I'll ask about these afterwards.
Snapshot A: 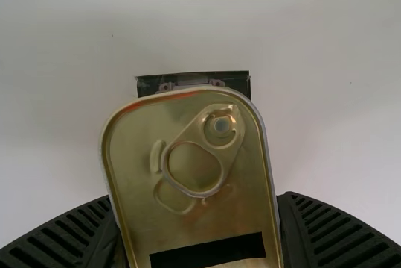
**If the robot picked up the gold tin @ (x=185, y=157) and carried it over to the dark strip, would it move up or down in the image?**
down

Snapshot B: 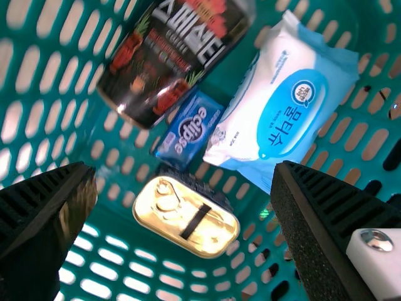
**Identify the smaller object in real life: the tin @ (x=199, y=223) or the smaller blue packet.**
smaller blue packet

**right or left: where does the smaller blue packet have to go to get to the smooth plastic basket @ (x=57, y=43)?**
left

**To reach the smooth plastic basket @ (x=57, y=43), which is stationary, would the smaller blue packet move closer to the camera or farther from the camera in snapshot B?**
closer

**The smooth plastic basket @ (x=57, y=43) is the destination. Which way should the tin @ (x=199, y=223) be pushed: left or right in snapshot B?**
left

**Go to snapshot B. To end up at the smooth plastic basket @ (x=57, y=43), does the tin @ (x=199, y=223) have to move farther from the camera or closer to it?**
closer

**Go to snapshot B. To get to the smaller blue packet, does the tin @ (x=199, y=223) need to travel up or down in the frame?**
up

